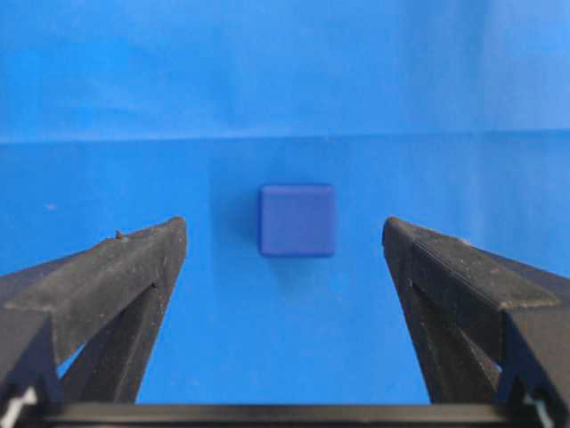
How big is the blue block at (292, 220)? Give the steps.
Physical size ~ 4.0 cm
Edges: (258, 220), (335, 220)
Apparent size = 335 - 258 = 77 px
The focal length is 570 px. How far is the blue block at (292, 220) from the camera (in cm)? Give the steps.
Distance from the camera = focal length * physical size / apparent size = 570 * 4.0 / 77 = 29.6 cm
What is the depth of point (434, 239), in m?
0.136
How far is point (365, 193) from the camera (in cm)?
33.7
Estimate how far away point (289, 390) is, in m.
0.341
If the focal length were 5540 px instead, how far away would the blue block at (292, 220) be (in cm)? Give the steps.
Distance from the camera = focal length * physical size / apparent size = 5540 * 4.0 / 77 = 287.8 cm
